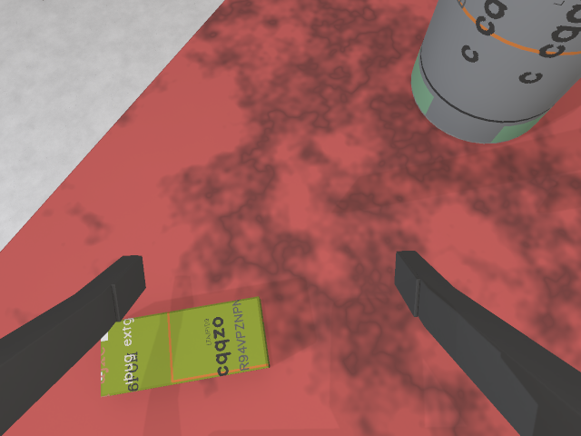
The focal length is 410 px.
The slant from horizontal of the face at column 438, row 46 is 90 degrees.
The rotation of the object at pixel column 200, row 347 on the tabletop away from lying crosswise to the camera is 9 degrees.
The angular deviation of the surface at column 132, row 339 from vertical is 90 degrees.
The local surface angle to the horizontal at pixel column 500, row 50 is 90 degrees.
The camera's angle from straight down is 20 degrees.
